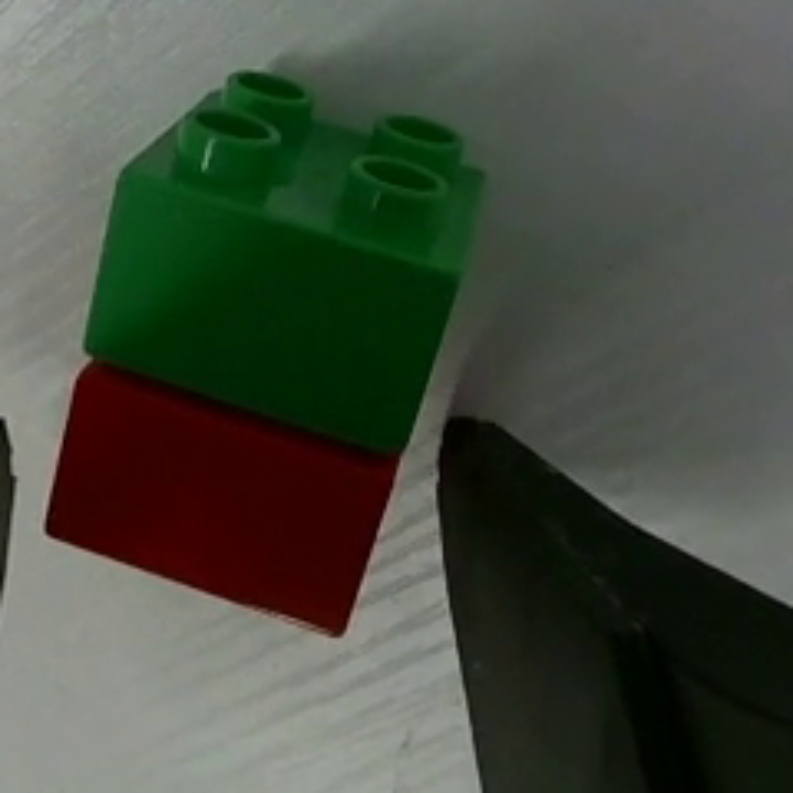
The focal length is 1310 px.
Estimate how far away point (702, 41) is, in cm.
12.7
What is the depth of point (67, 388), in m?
0.160
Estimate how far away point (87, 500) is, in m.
0.127
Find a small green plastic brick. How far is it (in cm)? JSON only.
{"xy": [285, 249], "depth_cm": 11.3}
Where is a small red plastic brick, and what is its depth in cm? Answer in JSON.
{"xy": [242, 507], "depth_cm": 12.3}
